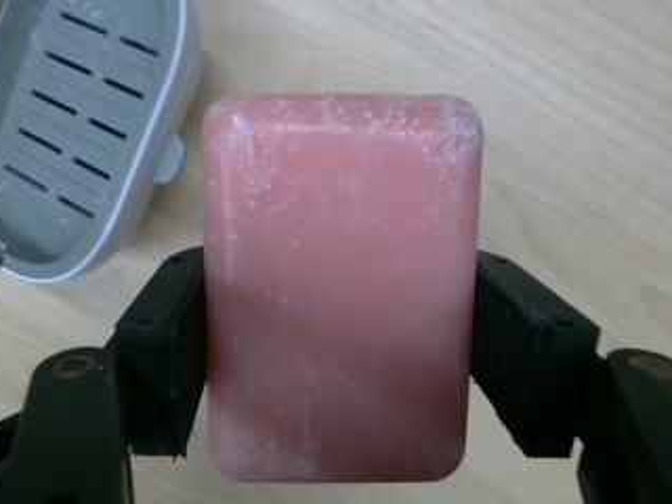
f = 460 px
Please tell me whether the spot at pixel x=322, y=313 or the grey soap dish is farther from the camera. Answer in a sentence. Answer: I'd go with the grey soap dish.
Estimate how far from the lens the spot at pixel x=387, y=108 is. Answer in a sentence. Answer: It's about 76 mm away.
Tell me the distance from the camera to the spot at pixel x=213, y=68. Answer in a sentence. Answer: The spot at pixel x=213, y=68 sits about 200 mm away.
